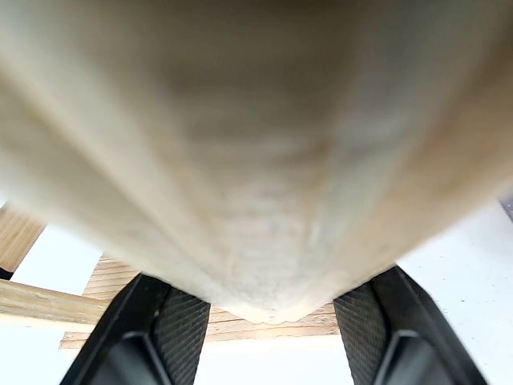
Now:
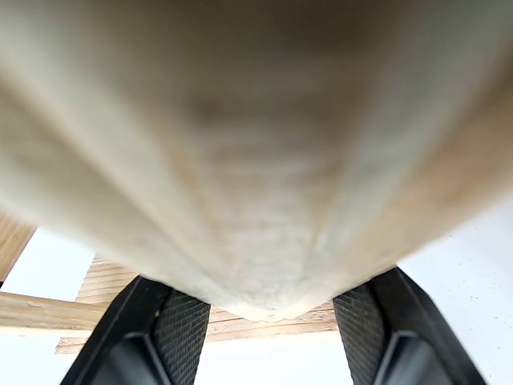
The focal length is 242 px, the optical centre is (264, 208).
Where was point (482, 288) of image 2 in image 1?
hidden
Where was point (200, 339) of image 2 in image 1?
on the gripper
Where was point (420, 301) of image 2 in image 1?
on the gripper
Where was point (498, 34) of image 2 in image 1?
out of view
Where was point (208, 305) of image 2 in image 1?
on the gripper
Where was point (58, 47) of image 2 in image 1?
out of view
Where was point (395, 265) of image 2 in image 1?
on the gripper
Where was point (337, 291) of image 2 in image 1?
on the gripper
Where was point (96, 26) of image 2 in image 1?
out of view
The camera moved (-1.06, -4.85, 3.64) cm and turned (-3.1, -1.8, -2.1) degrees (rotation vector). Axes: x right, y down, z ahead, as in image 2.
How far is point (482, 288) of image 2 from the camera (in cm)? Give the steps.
Same point in image 1: hidden, so can't triangulate
Depth ≈ 20.2 cm
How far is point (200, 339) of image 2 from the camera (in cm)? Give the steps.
Same point in image 1: it moves with the camera, so can't triangulate
Depth ≈ 7.9 cm
